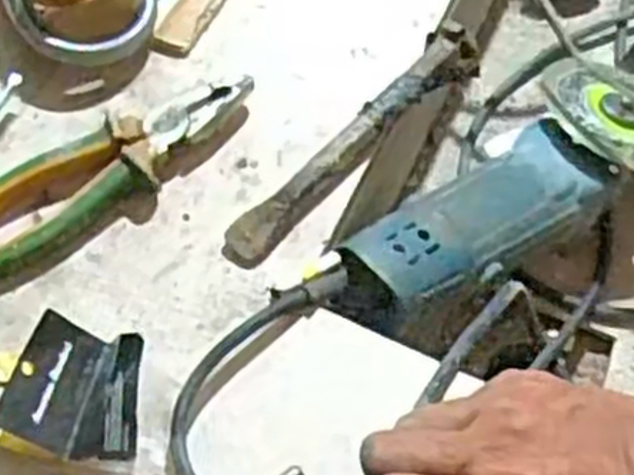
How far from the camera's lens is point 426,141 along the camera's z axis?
2.301ft

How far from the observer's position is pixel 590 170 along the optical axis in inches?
24.14

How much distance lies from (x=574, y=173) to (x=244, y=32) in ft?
0.702

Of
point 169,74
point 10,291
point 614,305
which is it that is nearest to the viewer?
point 10,291

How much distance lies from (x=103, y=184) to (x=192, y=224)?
0.052 meters

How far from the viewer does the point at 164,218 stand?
543 mm

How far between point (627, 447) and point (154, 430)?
0.693 ft

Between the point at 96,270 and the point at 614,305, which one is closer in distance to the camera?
the point at 96,270

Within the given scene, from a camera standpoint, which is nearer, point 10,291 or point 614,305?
point 10,291

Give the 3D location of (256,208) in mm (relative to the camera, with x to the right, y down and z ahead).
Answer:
(-32, -15, 527)

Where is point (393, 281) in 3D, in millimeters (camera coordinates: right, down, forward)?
(38, 21, 515)

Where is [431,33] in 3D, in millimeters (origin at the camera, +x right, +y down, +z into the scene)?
(67, -120, 586)

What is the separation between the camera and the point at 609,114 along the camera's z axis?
632 millimetres

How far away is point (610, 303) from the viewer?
0.647 m

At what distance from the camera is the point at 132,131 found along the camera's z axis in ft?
1.773

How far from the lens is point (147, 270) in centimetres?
52.9

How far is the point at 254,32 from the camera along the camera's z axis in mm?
597

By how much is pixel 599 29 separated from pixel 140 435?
18.13 inches

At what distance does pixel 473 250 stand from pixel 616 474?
0.504ft

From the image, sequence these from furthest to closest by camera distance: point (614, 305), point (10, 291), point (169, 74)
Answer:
point (614, 305) → point (169, 74) → point (10, 291)

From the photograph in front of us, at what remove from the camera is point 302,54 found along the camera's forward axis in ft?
1.941

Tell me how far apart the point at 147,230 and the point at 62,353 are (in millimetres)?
84
